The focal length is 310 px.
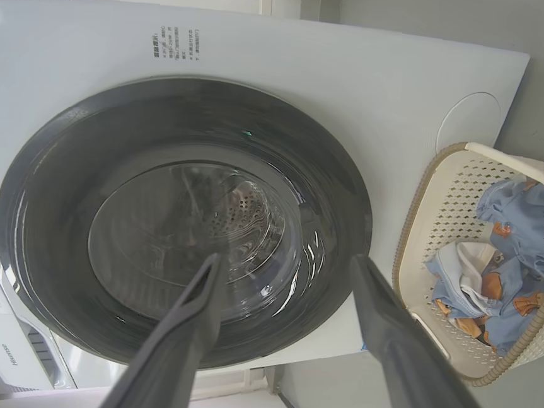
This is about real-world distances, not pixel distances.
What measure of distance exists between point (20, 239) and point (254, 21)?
13.99 inches

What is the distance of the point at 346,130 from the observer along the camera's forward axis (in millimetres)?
417

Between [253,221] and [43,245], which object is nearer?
[43,245]

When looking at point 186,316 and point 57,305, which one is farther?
point 57,305

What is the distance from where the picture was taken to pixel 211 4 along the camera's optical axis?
1.16m

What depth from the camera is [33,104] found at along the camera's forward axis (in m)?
0.34

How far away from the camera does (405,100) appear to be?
1.361 ft

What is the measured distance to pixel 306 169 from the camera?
1.274 feet

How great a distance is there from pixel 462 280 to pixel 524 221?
0.13 metres

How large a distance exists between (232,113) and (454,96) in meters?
0.31

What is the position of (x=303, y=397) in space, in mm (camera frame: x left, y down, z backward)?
(-161, 1007, -1504)

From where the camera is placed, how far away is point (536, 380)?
15.95 inches

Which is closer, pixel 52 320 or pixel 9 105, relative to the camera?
pixel 9 105

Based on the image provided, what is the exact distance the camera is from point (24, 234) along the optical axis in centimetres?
35.1

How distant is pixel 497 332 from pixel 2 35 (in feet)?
2.09

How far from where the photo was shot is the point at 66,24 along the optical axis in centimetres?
31.7

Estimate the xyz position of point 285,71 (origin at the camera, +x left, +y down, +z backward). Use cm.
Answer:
(-1.5, -15.0, -37.2)

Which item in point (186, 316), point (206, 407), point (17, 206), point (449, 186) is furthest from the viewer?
point (206, 407)

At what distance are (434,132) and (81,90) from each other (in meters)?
0.44

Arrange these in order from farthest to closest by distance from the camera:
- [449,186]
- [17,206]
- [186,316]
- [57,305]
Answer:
[449,186]
[57,305]
[17,206]
[186,316]

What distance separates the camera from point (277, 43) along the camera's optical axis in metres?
0.36

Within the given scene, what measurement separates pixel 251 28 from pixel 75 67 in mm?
187

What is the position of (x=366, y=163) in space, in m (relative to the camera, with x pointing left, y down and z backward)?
(-0.133, -0.057, -0.443)
